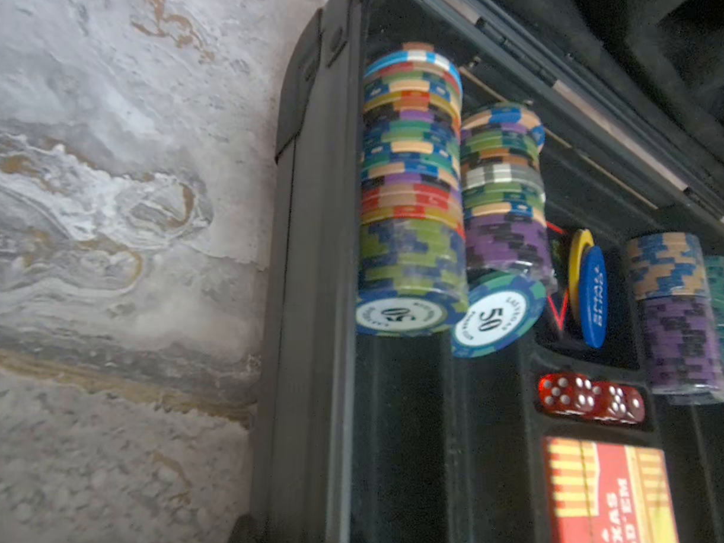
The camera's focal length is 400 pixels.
Estimate the distance between the camera and pixel column 627, row 40. (in m) No need to be exact.
Around 0.21 meters.

what is distance of pixel column 8, row 273 to the camera
(in m) No need to be exact.
Looks like 0.08 meters.

Kindly provide the distance between pixel column 115, row 494 and pixel column 8, row 273. (in m) No need to be exact.
Roughly 0.06 meters in a straight line.

Can you tell how far pixel column 638, row 137 is from the camera? (in m) No need to be exact.
It's roughly 0.24 meters from the lens.

Any idea how far pixel column 393, row 101 is from pixel column 638, row 137? (in m) No need to be exact.
Looks like 0.18 meters.

How far away from the viewer does pixel column 393, row 101 sit? (in m) No need to be exact.
Roughly 0.12 meters.

Could you figure out which of pixel column 380, row 159 and pixel column 86, row 505 is farther away?
Pixel column 380, row 159, by depth.

